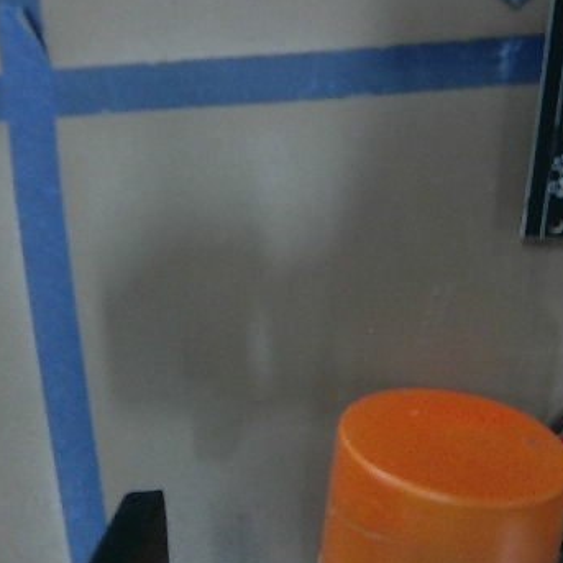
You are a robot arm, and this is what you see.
What side-to-side motion aligns the claw with the orange cylinder at pixel (450,488)? Report lengths in mm.
Answer:
9 mm right.
Camera distance of the orange cylinder at pixel (450,488)? Report lengths in mm.
Answer:
Approx. 133 mm.
